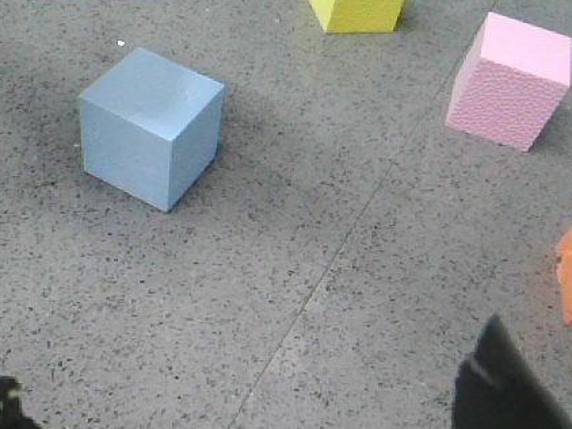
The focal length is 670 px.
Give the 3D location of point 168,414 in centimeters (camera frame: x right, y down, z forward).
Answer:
(-5.5, 9.5, 31.0)

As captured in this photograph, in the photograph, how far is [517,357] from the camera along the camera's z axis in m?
0.113

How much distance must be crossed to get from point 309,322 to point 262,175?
111mm

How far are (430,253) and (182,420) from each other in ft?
0.607

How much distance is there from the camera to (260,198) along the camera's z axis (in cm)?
41.5

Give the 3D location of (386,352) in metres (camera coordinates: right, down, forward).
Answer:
(0.053, 0.073, 0.358)

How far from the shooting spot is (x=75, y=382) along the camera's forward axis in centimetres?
31.0

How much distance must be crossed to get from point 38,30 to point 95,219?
187mm

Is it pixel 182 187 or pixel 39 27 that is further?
pixel 39 27

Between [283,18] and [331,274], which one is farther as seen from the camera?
[283,18]

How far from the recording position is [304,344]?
0.351 meters

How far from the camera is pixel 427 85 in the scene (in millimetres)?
527

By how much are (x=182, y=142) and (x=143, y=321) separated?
99 mm

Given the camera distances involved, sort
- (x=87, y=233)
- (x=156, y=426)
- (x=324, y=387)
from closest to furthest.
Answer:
(x=156, y=426) → (x=324, y=387) → (x=87, y=233)

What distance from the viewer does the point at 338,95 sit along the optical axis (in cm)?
49.8

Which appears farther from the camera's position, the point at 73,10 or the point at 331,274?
the point at 73,10

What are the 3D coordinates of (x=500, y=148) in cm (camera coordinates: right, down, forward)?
(15.1, -4.7, 49.4)

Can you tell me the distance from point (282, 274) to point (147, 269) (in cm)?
7.7

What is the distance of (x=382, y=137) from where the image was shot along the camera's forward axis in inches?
18.75

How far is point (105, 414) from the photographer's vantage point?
0.303 metres

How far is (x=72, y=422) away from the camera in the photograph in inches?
11.71

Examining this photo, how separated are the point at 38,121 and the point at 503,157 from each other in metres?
0.318

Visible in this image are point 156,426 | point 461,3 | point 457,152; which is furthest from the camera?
point 461,3
